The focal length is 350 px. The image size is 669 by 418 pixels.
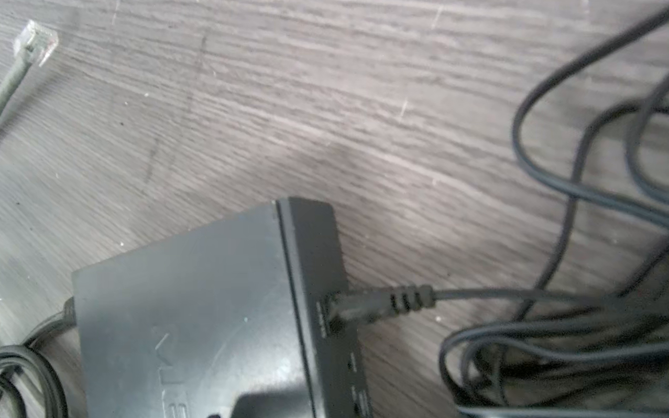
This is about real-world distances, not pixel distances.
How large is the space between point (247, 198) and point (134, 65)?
0.283ft

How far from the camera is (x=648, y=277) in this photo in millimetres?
75

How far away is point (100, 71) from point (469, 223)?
17.6cm

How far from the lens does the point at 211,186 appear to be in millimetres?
130

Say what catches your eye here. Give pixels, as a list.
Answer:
- loose clear plug (36, 43)
- power lead (372, 301)

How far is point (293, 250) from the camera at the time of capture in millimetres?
84

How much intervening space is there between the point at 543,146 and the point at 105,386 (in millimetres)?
149

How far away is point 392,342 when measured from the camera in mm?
97

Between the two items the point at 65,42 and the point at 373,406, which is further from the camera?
the point at 65,42

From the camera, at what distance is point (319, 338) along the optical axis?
0.268ft

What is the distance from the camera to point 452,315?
90 mm

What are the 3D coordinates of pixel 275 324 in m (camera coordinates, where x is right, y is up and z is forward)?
(-0.015, -0.027, 0.084)

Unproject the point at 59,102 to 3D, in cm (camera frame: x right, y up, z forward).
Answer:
(-14.6, 5.3, 18.1)

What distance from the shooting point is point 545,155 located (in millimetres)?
85

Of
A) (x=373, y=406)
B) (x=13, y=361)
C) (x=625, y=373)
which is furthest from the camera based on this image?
(x=13, y=361)

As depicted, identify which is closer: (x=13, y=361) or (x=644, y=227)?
(x=644, y=227)

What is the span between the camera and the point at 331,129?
109 mm
